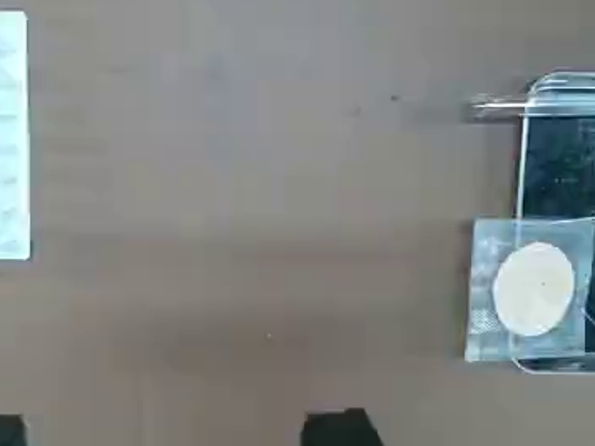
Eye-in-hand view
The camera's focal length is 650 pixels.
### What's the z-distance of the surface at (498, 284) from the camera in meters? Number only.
0.581

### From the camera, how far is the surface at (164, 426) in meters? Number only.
0.601

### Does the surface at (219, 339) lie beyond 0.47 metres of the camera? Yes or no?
Yes

